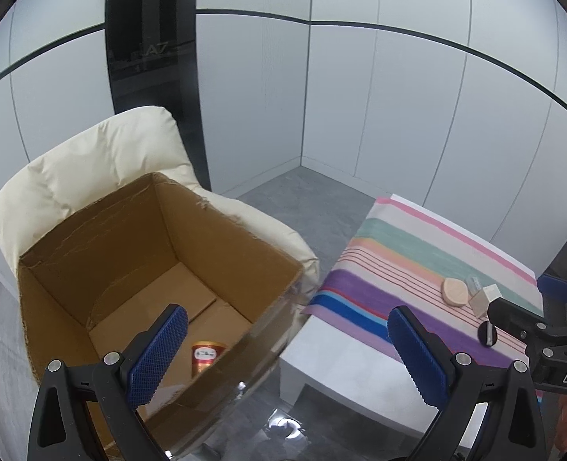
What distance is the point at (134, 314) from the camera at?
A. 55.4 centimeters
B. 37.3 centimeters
B

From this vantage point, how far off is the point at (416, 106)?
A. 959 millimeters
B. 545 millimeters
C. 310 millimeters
A

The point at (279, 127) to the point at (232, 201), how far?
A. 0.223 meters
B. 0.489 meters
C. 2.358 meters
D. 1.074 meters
D

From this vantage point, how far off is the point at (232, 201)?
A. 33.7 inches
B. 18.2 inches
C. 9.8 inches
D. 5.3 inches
B

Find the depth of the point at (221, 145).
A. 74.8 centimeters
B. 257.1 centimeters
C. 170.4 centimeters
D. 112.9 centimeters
D

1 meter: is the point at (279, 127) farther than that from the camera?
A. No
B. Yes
B

